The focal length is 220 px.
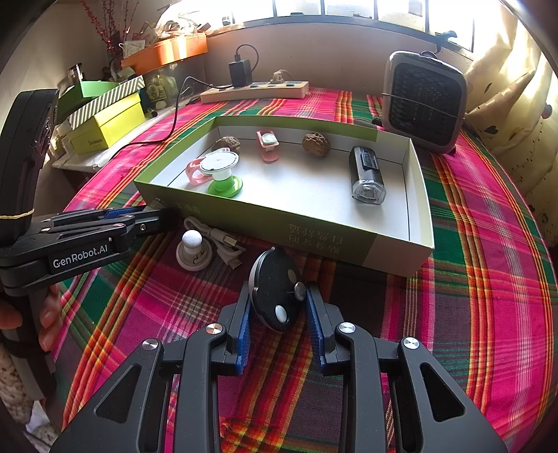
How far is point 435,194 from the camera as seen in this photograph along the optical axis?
175mm

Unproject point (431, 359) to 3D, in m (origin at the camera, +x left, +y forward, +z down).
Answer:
(-0.056, 0.053, 0.045)

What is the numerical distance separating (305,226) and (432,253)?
0.350ft

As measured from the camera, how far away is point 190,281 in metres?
0.138

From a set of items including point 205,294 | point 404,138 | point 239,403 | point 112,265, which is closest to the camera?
point 239,403

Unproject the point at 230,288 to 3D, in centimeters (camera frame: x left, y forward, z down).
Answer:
(3.1, 13.4, 3.5)

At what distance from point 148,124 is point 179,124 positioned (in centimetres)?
16.3

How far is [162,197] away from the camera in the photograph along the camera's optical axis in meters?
0.155

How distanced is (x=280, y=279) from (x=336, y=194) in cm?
10.0

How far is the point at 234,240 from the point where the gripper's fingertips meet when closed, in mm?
44

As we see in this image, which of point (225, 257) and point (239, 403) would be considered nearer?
point (239, 403)

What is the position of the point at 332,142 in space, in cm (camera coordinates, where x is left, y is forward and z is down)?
(-6.1, 21.8, -10.2)

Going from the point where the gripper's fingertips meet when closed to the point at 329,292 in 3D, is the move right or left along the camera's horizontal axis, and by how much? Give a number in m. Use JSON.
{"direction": "right", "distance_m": 0.031}

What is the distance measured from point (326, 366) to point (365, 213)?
0.128m

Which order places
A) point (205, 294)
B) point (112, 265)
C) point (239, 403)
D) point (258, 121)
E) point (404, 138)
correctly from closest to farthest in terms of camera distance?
point (239, 403)
point (205, 294)
point (112, 265)
point (404, 138)
point (258, 121)

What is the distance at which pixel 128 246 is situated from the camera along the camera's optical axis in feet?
0.321

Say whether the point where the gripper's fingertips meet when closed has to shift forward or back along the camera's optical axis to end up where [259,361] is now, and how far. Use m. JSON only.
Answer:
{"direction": "back", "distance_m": 0.026}

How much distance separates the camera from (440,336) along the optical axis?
96mm

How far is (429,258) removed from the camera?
0.434 ft

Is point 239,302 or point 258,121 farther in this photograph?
point 258,121

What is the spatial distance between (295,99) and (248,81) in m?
0.137

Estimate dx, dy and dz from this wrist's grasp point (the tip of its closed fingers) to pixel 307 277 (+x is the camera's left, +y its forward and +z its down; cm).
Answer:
(-1.8, 0.5, -0.9)

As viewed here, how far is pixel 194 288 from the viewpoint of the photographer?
5.30 inches

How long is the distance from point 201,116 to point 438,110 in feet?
1.318

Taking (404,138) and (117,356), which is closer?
(117,356)

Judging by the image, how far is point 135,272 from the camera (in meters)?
0.145

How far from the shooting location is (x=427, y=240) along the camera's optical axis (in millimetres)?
106
